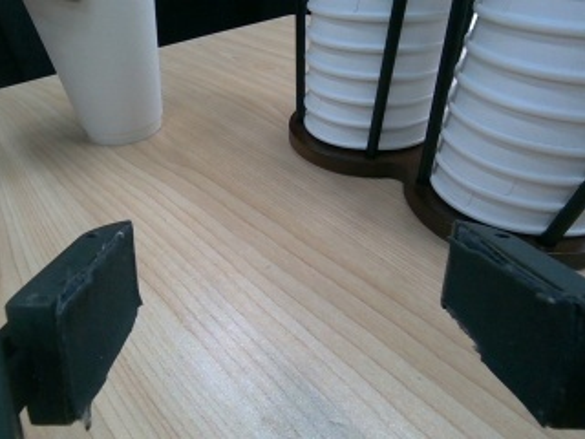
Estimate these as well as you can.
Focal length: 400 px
> Say which is nearer to the lens: point (373, 236) or point (117, 53).
point (373, 236)
> Depth reading at point (300, 302)?
0.177 m
> How far are point (282, 246) and point (117, 53) from each other?
0.166 m
> In this image, is point (282, 246) over 0.09 m away from the camera?
yes
> What's the distance to point (265, 97) from the camera position?
0.352 m
> what is distance of point (445, 417) to the camera
0.140 m
> Can you tell how far point (344, 141) is from the camera?
0.251 m
